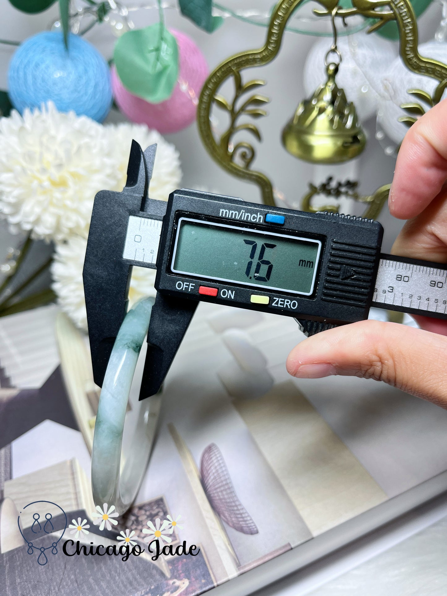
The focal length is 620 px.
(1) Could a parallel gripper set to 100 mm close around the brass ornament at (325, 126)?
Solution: Yes
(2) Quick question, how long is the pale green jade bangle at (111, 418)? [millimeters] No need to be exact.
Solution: About 73 mm
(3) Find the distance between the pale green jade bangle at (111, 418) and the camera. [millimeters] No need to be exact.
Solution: About 204 mm
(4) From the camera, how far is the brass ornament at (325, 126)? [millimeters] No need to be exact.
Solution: About 280 mm
